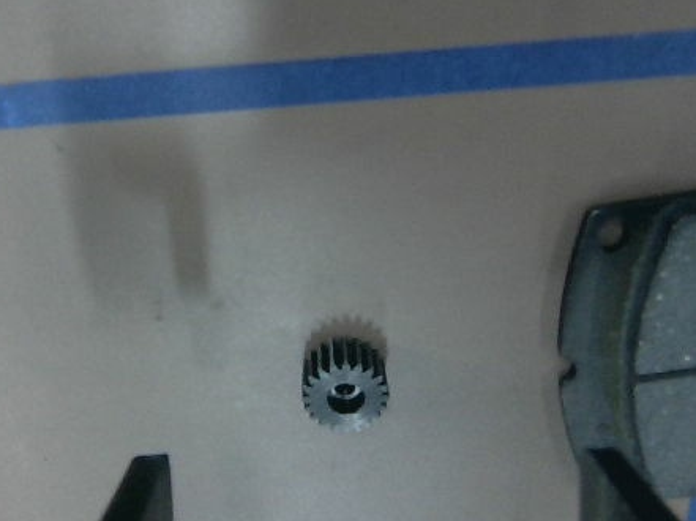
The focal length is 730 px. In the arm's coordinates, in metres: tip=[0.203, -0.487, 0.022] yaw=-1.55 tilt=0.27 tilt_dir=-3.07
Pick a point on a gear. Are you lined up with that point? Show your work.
Gear: at (343, 379)
Where the gripper would land: (364, 408)
Gap right in the picture ≈ -0.006 m
Gap up in the picture ≈ 0.009 m
Picture right, in the arm's axes = (cos(yaw), sin(yaw)) = (cos(-1.55), sin(-1.55)) = (0.021, -1.000)
Picture up, in the arm's axes = (-sin(yaw), cos(yaw)) = (1.000, 0.021)
Move = gap right × picture right + gap up × picture up = -0.006 × (0.021, -1.000) + 0.009 × (1.000, 0.021) = (0.009, 0.006) m
Target = tip + move = (0.203, -0.487) + (0.009, 0.006) = (0.212, -0.481) m
Distance to move = √(0.009² + 0.006²) = 0.011 m
Lined up (within 0.02 m)? 0.011 < 0.02, so yes
